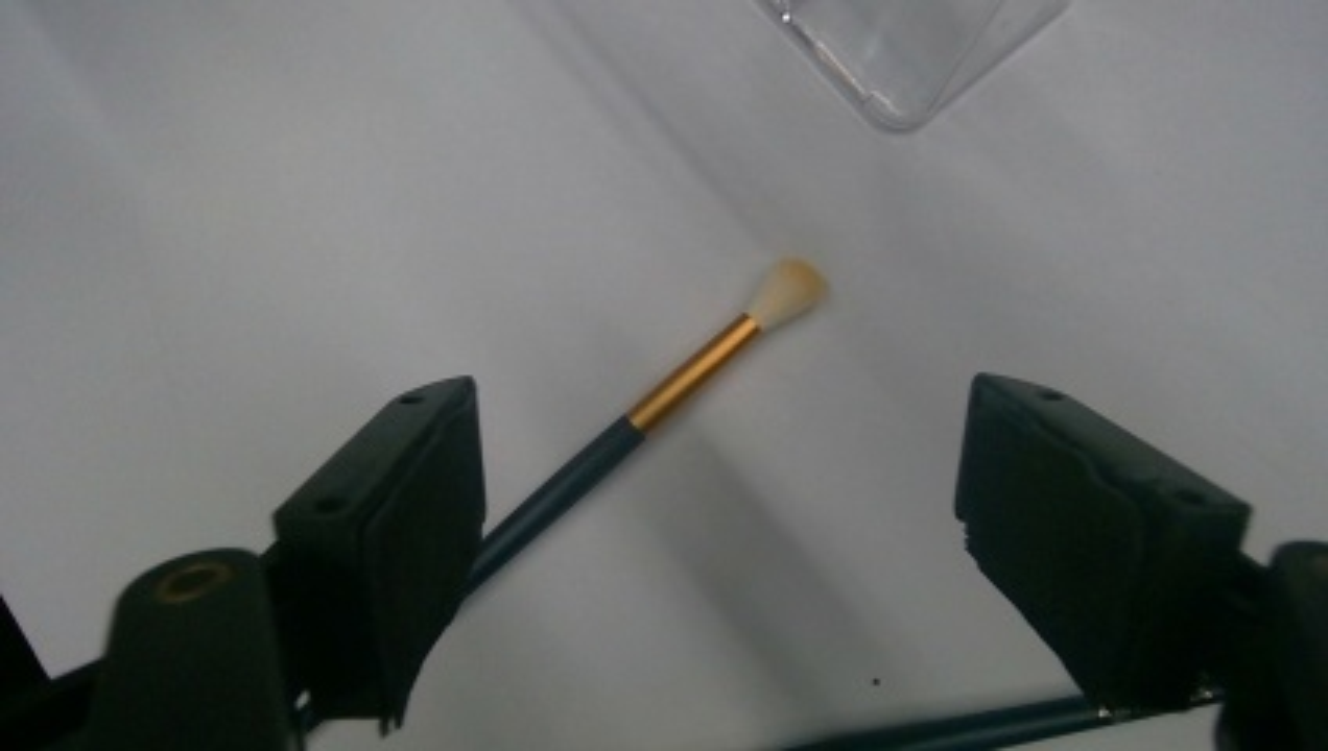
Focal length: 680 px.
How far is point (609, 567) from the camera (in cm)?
15.7
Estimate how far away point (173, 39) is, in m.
0.18
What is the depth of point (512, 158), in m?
0.17
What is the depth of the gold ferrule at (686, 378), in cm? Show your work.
True size ≈ 3.5 cm
Edge pixels: (637, 423), (751, 320)
Apparent size = √((751 - 637)² + (423 - 320)²) = 154 px
Depth = focal length × true size / apparent size = 680 × 3.5 / 154 = 15.5 cm
